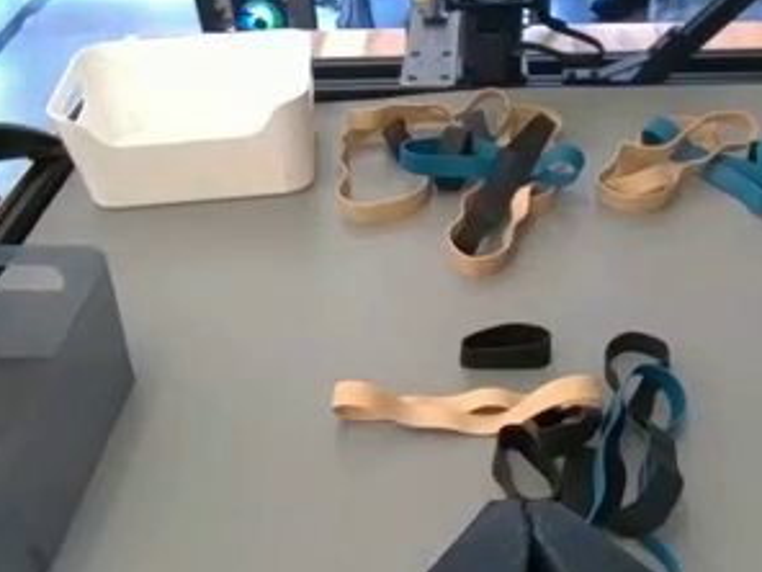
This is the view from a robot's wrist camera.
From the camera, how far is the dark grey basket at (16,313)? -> 0.509 m.
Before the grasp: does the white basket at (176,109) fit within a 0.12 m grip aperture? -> No.
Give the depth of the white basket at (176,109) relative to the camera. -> 0.740 m.
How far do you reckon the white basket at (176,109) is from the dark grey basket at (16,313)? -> 0.310 m.
